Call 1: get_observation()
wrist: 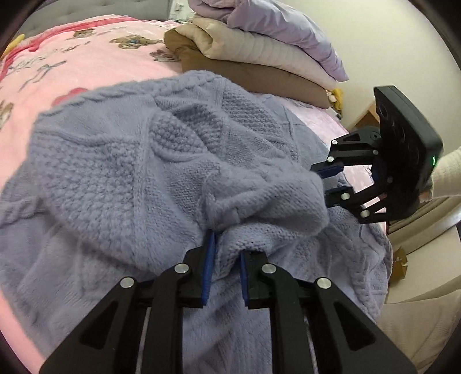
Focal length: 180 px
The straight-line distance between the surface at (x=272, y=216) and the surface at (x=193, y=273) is 58 millimeters.
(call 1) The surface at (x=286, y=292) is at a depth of 60 millimeters.
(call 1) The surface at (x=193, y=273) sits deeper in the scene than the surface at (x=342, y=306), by 26 millimeters.
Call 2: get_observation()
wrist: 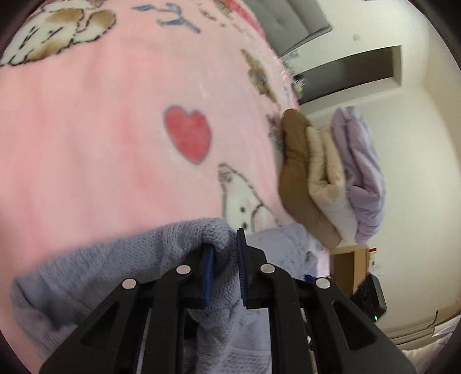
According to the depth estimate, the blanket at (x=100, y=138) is 114 millimeters from the camera.
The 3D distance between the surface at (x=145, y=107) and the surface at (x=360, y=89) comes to 3115 millimeters.
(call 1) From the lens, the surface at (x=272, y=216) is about 105 millimeters away.
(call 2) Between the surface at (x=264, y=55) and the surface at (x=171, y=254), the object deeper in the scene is the surface at (x=264, y=55).
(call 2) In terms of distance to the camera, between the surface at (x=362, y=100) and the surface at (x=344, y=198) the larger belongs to the surface at (x=362, y=100).
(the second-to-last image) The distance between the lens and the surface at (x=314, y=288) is 62 millimeters.
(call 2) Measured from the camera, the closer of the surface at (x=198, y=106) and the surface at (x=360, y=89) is the surface at (x=198, y=106).
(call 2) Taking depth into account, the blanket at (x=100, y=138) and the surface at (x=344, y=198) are 394 millimeters apart.
